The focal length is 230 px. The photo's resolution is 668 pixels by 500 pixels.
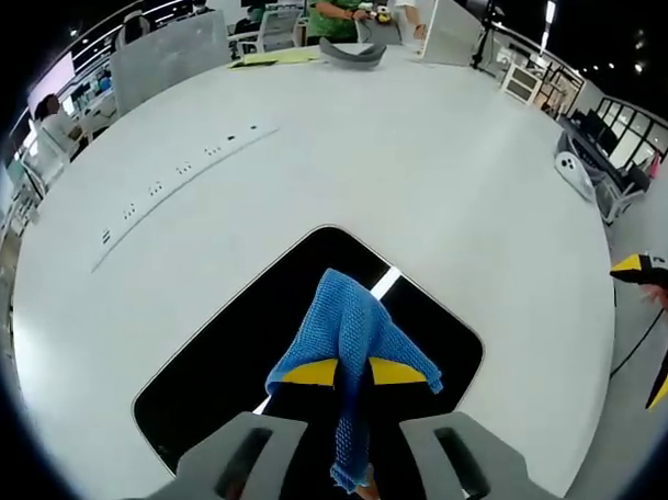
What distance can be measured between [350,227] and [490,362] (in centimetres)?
16.1

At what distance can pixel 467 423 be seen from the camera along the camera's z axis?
0.158 ft

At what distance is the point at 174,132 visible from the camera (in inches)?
11.19

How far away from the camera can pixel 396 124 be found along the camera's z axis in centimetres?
29.4

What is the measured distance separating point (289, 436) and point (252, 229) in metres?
0.161

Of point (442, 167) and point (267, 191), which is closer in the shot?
point (267, 191)

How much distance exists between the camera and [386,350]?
112mm

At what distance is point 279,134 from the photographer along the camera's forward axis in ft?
0.864

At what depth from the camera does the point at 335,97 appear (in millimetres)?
338

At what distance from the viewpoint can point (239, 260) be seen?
0.170 meters

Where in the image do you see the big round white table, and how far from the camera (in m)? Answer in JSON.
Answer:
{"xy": [421, 175], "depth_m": 0.233}

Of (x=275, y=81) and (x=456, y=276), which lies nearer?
(x=456, y=276)

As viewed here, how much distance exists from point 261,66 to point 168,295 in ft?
2.158

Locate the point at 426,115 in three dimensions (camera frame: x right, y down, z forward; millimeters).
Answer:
(154, -232, 327)

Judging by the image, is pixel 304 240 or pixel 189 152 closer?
pixel 304 240

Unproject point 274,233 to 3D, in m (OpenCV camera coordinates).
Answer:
(-0.048, -0.014, 0.184)

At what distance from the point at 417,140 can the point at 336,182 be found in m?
0.148

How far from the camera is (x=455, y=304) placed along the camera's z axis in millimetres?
159
